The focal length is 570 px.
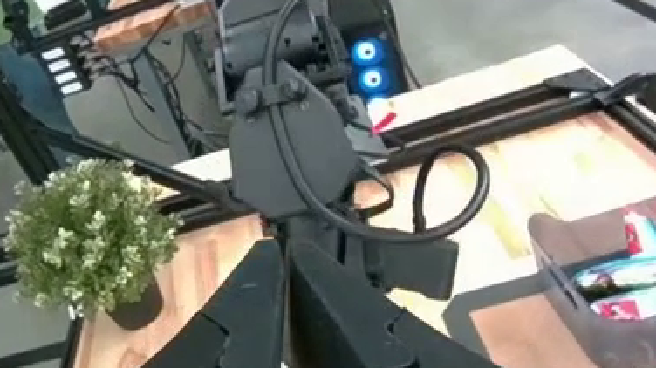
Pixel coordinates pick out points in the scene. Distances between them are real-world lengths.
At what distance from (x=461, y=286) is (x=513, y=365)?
10.2 centimetres

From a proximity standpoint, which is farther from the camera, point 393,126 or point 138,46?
point 138,46

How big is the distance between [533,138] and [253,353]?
0.775m

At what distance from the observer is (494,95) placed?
878 mm

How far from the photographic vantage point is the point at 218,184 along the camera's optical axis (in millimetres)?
785

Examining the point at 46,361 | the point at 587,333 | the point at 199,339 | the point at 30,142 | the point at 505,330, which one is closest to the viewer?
the point at 199,339

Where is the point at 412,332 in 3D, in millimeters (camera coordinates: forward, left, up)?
(73, -10, -18)

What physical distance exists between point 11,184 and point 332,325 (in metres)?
3.182

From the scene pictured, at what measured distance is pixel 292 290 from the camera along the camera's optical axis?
0.308 ft

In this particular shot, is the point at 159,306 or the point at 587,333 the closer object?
the point at 587,333

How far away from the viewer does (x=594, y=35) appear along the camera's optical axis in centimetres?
254.5

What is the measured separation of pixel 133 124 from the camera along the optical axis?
2508 millimetres

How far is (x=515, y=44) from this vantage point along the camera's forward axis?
2.640 meters

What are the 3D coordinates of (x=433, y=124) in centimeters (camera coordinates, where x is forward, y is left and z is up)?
(83.1, -14.4, 8.4)

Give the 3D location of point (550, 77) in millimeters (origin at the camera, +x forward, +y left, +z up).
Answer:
(851, -307, 150)

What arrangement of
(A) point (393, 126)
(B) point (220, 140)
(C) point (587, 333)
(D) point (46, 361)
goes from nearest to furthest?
(C) point (587, 333) < (A) point (393, 126) < (D) point (46, 361) < (B) point (220, 140)

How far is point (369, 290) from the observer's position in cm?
8.5

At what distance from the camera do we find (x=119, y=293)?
0.564m

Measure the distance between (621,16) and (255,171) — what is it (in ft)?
8.962

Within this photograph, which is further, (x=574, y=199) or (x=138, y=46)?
(x=138, y=46)

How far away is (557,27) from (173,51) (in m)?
1.714

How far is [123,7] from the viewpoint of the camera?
5.561ft

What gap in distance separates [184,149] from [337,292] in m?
2.122
